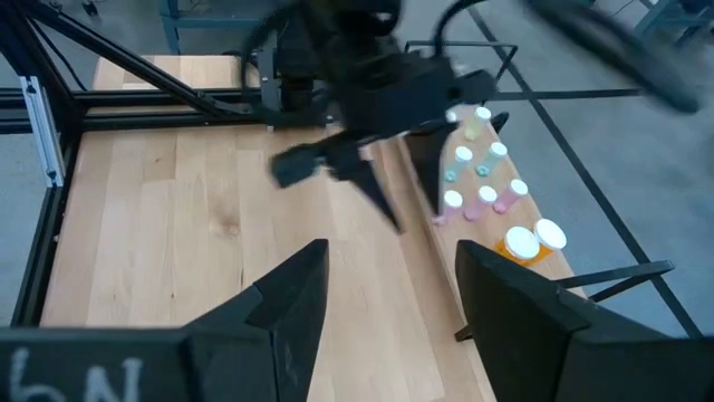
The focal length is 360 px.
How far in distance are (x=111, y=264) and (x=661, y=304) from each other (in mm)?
2070

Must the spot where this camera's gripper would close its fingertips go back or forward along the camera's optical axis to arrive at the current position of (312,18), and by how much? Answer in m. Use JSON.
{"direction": "forward", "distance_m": 0.138}

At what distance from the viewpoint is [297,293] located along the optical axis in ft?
0.240

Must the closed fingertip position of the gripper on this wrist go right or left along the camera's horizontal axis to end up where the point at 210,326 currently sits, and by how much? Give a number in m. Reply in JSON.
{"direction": "left", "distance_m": 0.035}

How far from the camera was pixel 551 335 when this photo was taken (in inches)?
2.39

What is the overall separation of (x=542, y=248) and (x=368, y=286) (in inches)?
9.63

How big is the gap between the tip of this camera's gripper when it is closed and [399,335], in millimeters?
422

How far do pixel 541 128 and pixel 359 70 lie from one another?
222.2 cm

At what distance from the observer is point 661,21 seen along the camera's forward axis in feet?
9.562

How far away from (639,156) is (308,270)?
8.911ft

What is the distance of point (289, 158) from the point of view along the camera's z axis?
0.809 ft

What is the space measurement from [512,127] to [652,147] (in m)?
0.958

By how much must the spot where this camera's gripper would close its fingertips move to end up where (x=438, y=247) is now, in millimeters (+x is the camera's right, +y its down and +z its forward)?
(111, 53, 422)

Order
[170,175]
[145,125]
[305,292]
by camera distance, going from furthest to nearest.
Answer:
1. [145,125]
2. [170,175]
3. [305,292]

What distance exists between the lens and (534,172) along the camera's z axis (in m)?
1.918

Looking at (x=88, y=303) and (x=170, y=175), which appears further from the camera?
(x=170, y=175)

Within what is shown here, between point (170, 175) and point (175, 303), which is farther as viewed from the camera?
point (170, 175)

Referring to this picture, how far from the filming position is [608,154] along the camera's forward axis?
2.114 metres

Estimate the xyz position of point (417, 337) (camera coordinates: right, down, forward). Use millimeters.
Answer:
(85, 191, 495)

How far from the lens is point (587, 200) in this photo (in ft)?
6.141

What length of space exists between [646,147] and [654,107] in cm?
48.7

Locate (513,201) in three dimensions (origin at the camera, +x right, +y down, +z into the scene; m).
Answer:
(0.241, 0.004, 0.549)

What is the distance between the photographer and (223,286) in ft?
1.609

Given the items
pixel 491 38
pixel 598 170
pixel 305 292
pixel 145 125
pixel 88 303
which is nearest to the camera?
pixel 305 292

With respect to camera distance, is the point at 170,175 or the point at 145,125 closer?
the point at 170,175

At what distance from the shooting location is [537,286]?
0.074 metres

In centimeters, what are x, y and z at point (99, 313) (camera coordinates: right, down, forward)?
(-32.2, 14.3, 44.7)
